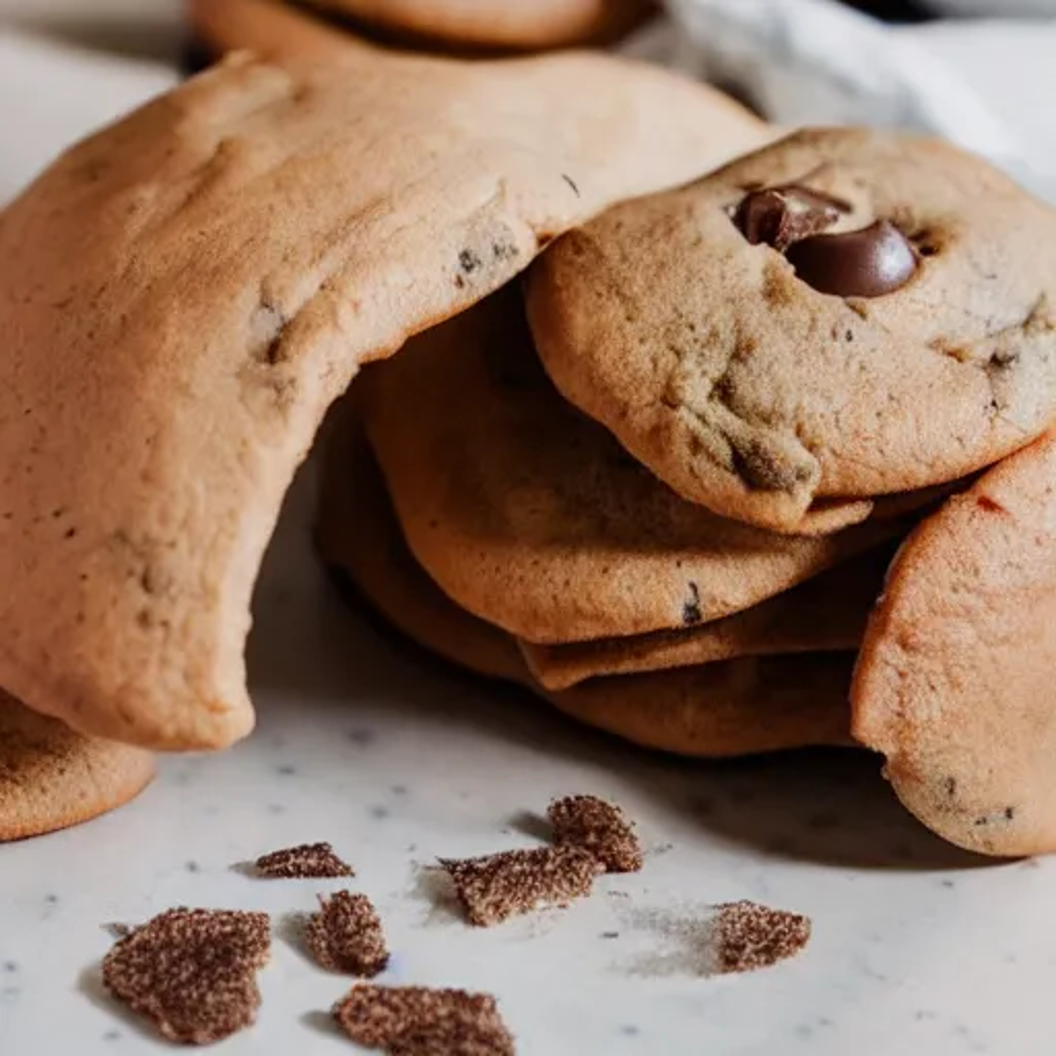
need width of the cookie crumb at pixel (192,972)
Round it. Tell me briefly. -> About 2 centimetres.
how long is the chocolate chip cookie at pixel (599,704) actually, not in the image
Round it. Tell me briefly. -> About 8 centimetres.
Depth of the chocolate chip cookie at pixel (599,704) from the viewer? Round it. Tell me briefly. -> Looks like 37 centimetres.
